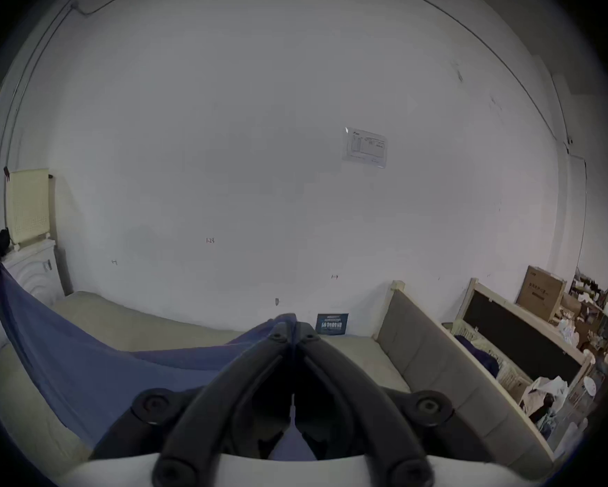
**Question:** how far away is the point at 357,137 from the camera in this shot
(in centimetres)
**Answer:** 80.3 centimetres.

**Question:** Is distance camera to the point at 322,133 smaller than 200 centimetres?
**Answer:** yes

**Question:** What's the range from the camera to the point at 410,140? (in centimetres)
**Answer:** Somewhere near 83.7 centimetres.

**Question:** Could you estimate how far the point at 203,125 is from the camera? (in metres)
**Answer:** Maybe 0.689 metres.

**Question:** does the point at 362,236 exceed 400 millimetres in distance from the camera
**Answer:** yes

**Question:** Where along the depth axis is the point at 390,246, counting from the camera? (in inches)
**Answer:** I'd say 38.3 inches.

